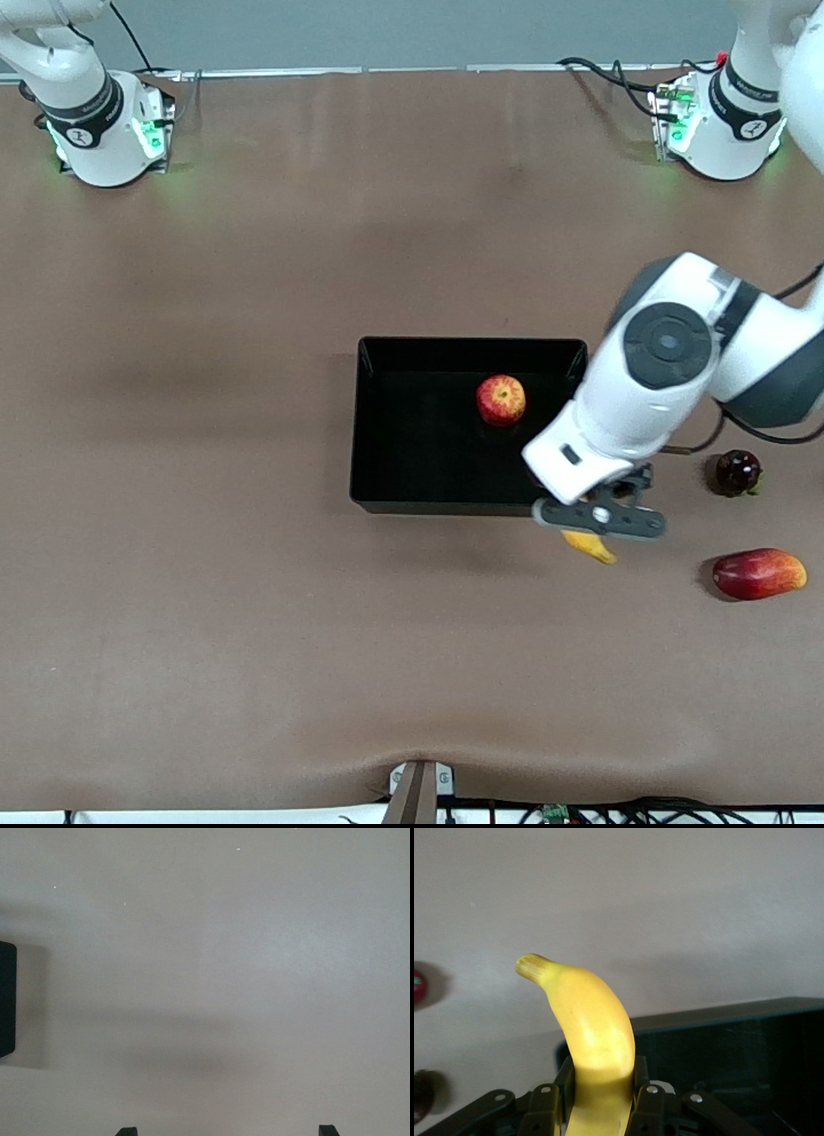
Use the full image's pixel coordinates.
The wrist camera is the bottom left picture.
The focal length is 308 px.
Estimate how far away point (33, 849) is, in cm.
57.3
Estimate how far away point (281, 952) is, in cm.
59.3
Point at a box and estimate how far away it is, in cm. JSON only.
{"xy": [1, 998], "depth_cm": 56.8}
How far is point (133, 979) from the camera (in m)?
0.604
